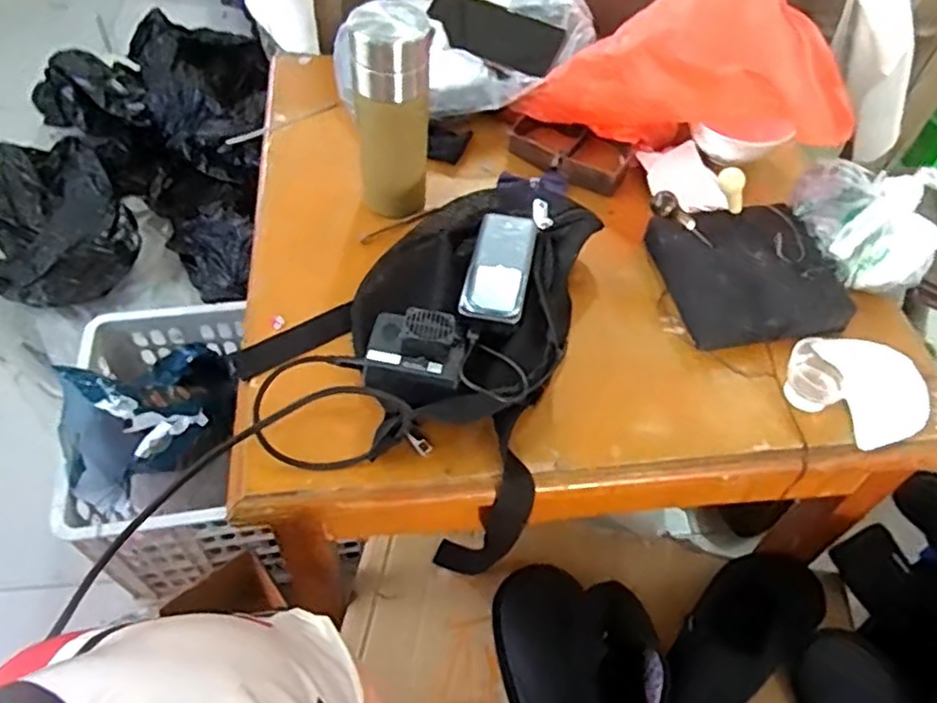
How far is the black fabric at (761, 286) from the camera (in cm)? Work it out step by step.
Edge pixels: (660, 276), (839, 276)
True size ≈ 17.0 cm
Apparent size = 839 − 660 = 179 px
Focal length ≈ 700 px
Distance = focal length × true size / apparent size = 700 × 17.0 / 179 = 66.5 cm
